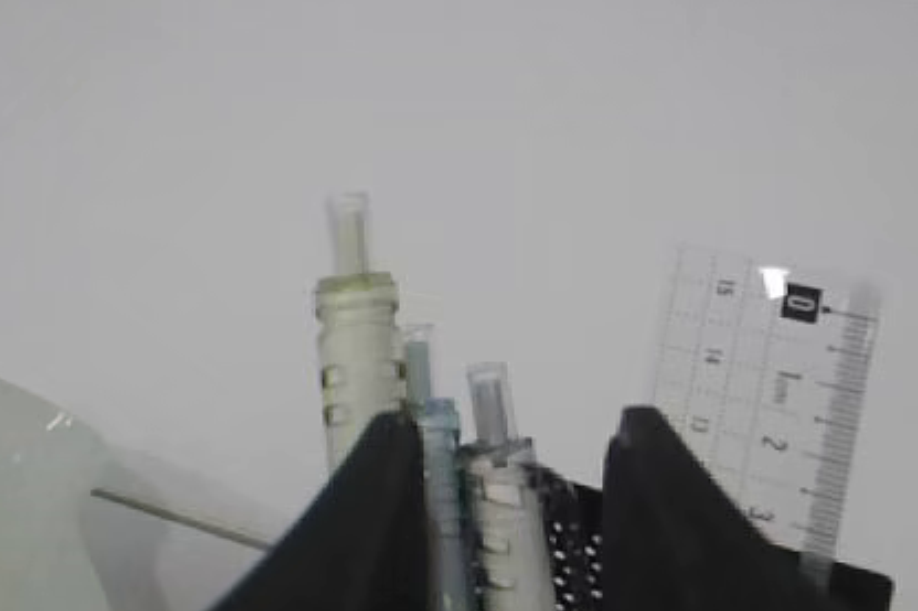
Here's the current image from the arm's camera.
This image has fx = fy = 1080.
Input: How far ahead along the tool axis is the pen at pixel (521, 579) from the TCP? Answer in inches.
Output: 0.7
